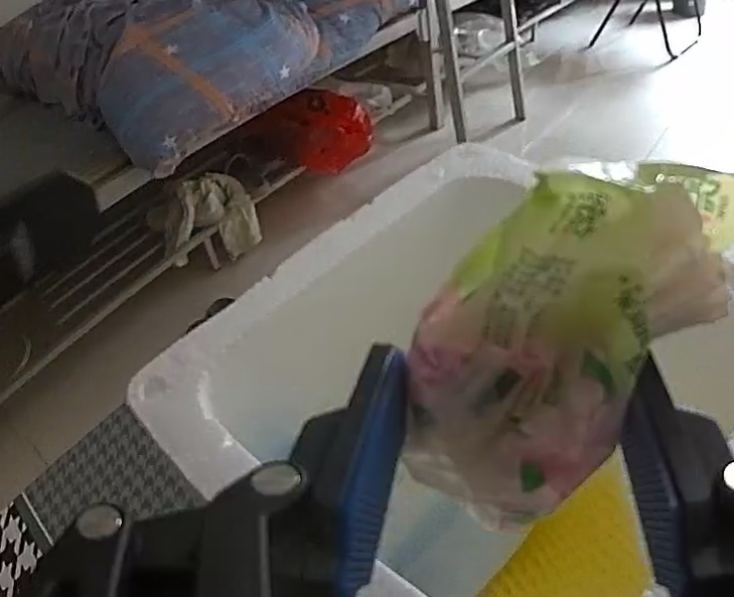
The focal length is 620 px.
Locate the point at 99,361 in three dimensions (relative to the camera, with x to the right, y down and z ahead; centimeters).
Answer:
(-70.6, 18.3, 150.6)

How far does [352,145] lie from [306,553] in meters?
1.81

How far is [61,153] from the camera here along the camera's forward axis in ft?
4.55

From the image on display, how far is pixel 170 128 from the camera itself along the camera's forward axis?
1.18m

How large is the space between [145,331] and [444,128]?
4.078ft

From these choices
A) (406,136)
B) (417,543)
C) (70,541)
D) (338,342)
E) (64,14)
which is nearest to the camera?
(70,541)

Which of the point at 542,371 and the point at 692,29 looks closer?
the point at 542,371

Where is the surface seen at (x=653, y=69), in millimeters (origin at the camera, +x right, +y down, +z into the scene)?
(1206, -968, 2294)

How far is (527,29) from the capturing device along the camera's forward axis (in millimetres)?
2575

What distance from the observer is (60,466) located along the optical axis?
1.215 ft

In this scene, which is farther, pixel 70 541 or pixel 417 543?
pixel 417 543

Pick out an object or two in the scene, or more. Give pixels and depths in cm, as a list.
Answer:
- green soft pack (570, 342): 10.3 cm
- foam box (176, 385): 19.0 cm

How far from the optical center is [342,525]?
80 mm

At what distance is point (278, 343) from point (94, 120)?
58.53 inches

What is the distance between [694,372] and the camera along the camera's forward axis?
20.8 centimetres

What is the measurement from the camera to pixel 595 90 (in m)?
2.21

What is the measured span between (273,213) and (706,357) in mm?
1747

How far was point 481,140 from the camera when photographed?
2055mm
